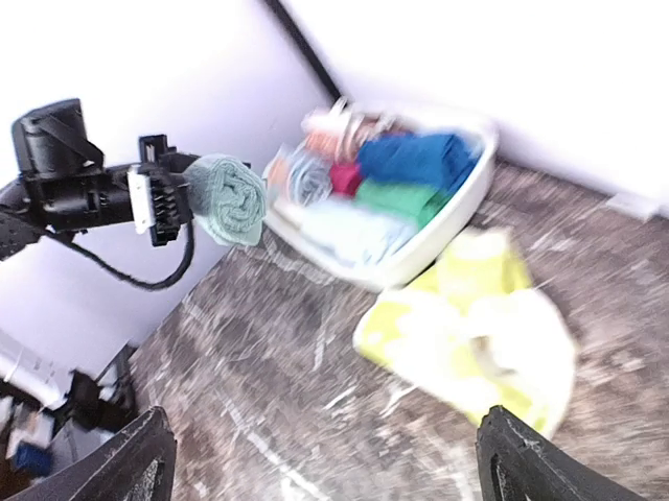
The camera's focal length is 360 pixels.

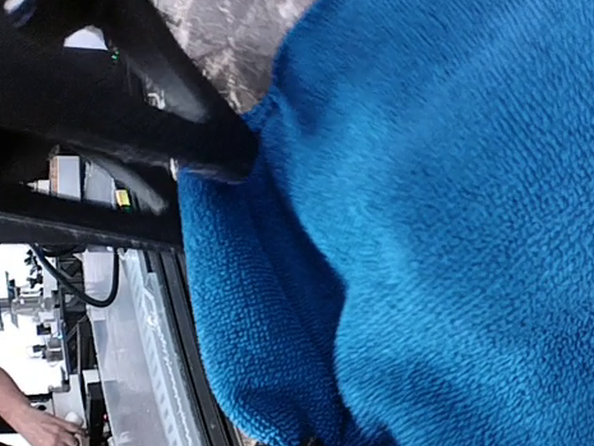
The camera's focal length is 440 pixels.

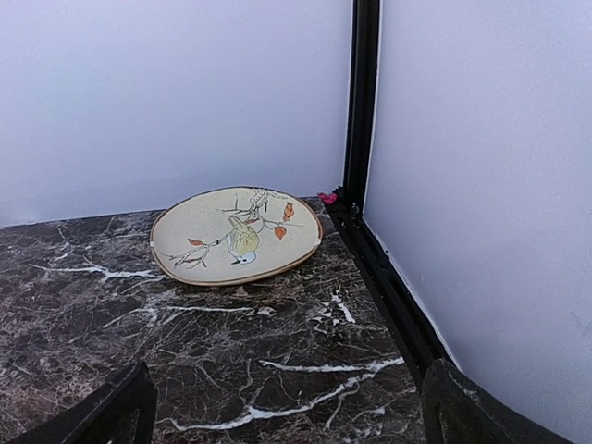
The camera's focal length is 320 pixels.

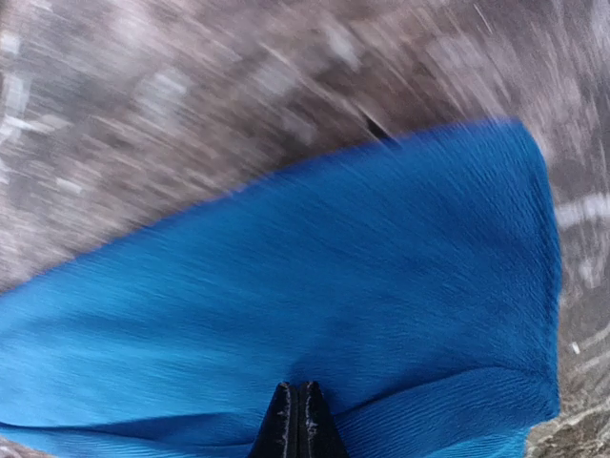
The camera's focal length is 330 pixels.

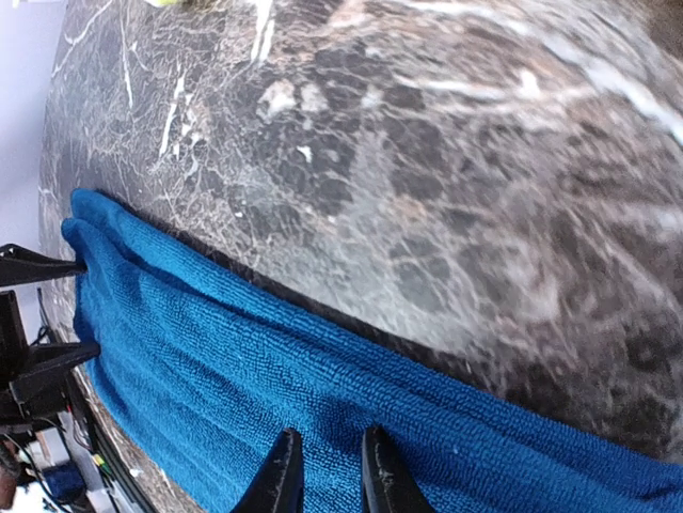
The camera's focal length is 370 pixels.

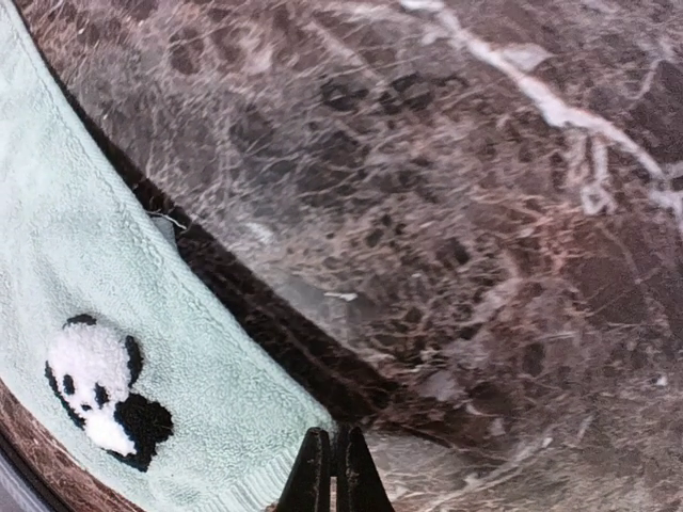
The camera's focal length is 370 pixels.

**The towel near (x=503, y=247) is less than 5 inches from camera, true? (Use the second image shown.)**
Yep

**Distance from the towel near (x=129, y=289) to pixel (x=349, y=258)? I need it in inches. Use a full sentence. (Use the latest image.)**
The distance from pixel (x=349, y=258) to the towel near (x=129, y=289) is 3.1 inches.

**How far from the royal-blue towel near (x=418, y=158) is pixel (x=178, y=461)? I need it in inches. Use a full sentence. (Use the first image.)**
From pixel (x=178, y=461) to the royal-blue towel near (x=418, y=158) it is 20.8 inches.

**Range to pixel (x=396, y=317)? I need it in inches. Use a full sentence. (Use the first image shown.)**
The z-distance from the camera to pixel (x=396, y=317) is 15.0 inches.

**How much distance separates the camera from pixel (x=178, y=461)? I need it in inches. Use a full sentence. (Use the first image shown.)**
The camera depth at pixel (x=178, y=461) is 17.2 inches.

